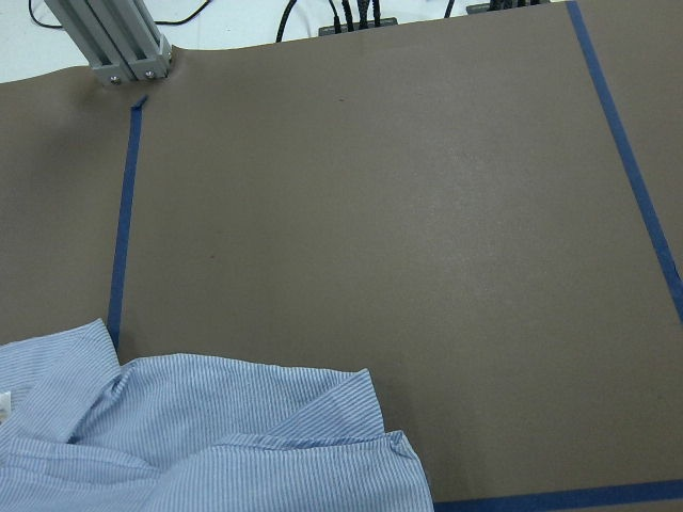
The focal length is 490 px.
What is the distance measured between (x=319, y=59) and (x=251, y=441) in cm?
32.9

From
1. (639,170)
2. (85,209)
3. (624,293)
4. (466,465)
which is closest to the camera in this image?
(466,465)

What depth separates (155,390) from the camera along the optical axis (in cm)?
33.6

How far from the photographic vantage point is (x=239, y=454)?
12.24 inches

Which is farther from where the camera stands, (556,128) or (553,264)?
(556,128)

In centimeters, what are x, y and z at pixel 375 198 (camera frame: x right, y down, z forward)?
(2.5, -4.3, 38.5)

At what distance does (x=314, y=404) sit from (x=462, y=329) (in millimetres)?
112

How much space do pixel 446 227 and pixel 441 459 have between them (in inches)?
6.34

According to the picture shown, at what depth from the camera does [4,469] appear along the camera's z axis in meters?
0.32

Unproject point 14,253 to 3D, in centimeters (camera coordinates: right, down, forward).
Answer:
(-26.4, -0.1, 39.6)

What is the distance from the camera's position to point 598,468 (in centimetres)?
29.5

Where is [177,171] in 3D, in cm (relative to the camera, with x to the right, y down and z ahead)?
(-13.8, -7.0, 41.4)

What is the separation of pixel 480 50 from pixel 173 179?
289 mm

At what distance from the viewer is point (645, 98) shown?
39.9cm

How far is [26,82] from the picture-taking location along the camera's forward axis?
0.47m

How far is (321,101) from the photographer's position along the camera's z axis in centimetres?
43.0

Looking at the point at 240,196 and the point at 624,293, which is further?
the point at 240,196

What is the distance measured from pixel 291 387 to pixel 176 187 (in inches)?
7.67

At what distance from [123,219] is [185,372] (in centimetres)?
14.4

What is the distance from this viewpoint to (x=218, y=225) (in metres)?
0.39

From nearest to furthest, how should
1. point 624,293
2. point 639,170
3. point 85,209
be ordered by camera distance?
point 624,293 < point 639,170 < point 85,209

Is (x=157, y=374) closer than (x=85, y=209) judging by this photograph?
Yes

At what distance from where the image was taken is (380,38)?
45.3 cm
